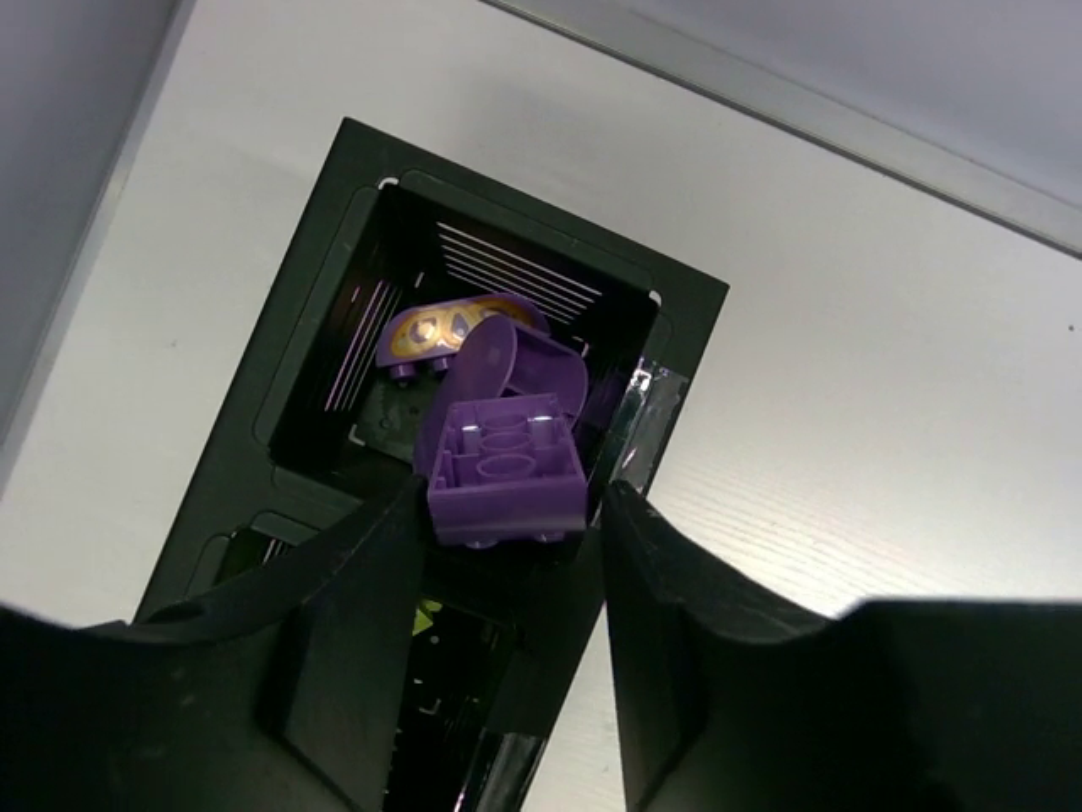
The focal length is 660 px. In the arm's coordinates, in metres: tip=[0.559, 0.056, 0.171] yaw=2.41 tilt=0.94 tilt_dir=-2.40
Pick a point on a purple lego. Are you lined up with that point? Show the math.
Purple lego: pixel (509, 466)
Going straight down, the gripper lands at: (509, 491)
Offset right in the image ≈ -0.001 m
Offset up in the image ≈ 0.006 m
Image right, in the arm's axes = (cos(yaw), sin(yaw)) = (cos(2.41), sin(2.41)) = (-0.744, 0.668)
Image up, in the arm's axes = (-sin(yaw), cos(yaw)) = (-0.668, -0.744)
Move = offset right × image right + offset up × image up = -0.001 × (-0.744, 0.668) + 0.006 × (-0.668, -0.744) = (-0.003, -0.005) m
Target = tip + move = (0.559, 0.056) + (-0.003, -0.005) = (0.556, 0.051) m
Length of the move = √((-0.003)² + (-0.005)²) = 0.006 m
Lined up (within 0.02 m)? 0.006 < 0.02, so yes
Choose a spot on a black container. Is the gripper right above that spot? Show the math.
Black container: pixel (509, 203)
Going straight down, the gripper lands at: (509, 491)
Offset right in the image ≈ 0.000 m
Offset up in the image ≈ 0.070 m
Image right, in the arm's axes = (cos(yaw), sin(yaw)) = (cos(2.41), sin(2.41)) = (-0.744, 0.668)
Image up, in the arm's axes = (-sin(yaw), cos(yaw)) = (-0.668, -0.744)
Move = offset right × image right + offset up × image up = 0.000 × (-0.744, 0.668) + 0.070 × (-0.668, -0.744) = (-0.047, -0.052) m
Target = tip + move = (0.559, 0.056) + (-0.047, -0.052) = (0.512, 0.004) m
Length of the move = √((-0.047)² + (-0.052)²) = 0.070 m
Lined up (within 0.02 m)? 0.070 ≥ 0.02, so no
